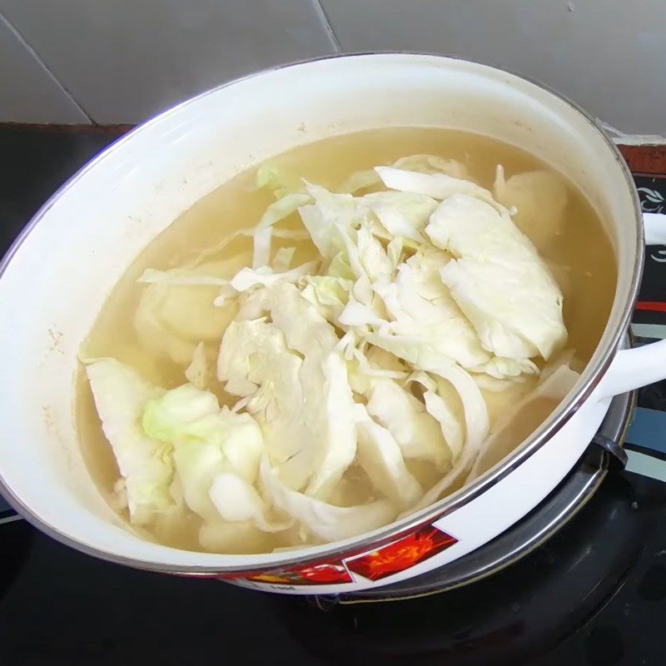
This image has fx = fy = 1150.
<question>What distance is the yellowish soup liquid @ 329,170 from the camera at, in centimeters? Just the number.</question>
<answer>41.4</answer>
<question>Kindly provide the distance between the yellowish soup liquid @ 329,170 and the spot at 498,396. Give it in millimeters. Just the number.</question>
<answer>127</answer>
